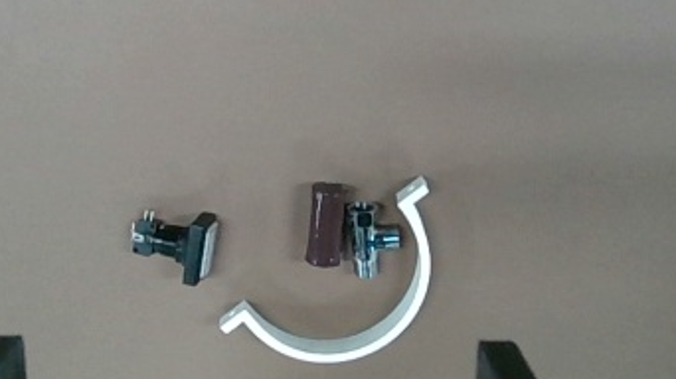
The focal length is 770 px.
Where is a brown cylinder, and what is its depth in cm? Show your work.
Position in the image: (325, 243)
Endpoints: (323, 267), (331, 185)
Span in the image = sqrt((331 - 323)**2 + (267 - 185)**2) = 82 px
Actual span ~ 6.5 cm
Distance from the camera = focal length * actual span / span in the image = 770 * 6.5 / 82 = 61.0 cm
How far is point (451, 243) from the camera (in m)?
0.614
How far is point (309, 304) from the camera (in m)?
0.624
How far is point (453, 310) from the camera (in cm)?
62.4
